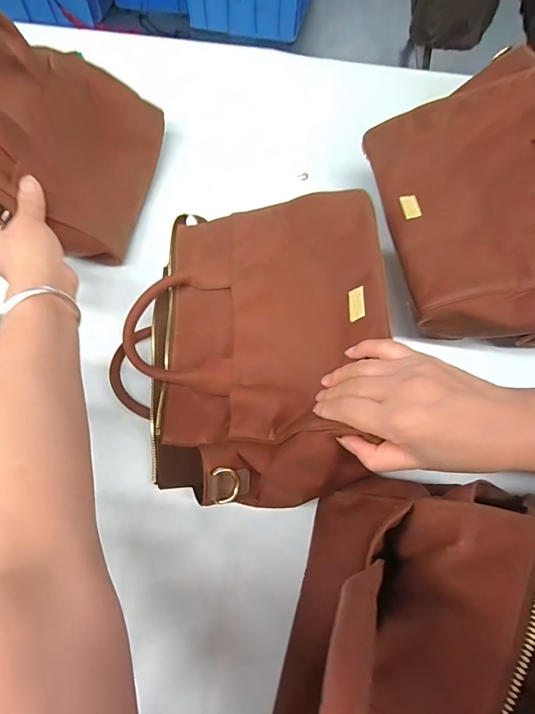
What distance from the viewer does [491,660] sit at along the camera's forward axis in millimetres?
171

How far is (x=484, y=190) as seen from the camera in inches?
14.78

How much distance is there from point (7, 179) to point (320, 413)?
34.8 cm

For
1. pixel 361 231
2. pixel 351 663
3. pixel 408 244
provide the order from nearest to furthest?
pixel 351 663, pixel 361 231, pixel 408 244

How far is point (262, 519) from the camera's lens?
33.8 centimetres

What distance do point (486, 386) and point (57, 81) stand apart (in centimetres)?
52.8

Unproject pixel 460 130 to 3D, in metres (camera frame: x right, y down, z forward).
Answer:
(0.198, -0.232, 0.398)

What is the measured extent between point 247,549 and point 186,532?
54mm

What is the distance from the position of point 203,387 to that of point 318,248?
0.167 metres

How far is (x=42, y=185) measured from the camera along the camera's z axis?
0.375 metres

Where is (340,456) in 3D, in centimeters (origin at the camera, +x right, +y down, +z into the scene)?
(5.5, 7.5, 29.4)

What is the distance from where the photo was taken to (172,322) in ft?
1.292

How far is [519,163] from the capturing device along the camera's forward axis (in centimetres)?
37.2

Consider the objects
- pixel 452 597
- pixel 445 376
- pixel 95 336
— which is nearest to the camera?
pixel 452 597

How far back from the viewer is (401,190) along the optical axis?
0.395 m

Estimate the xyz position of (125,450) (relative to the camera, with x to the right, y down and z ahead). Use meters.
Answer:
(-0.134, 0.088, 0.366)

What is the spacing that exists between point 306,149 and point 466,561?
0.578 m

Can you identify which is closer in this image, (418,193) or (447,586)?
(447,586)

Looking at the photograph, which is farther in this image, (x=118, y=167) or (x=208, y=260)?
(x=118, y=167)

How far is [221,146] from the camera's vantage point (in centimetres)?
59.6

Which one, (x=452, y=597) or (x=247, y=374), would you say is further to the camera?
(x=247, y=374)

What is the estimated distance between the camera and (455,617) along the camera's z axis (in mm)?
192

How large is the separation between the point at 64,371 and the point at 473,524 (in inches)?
10.79
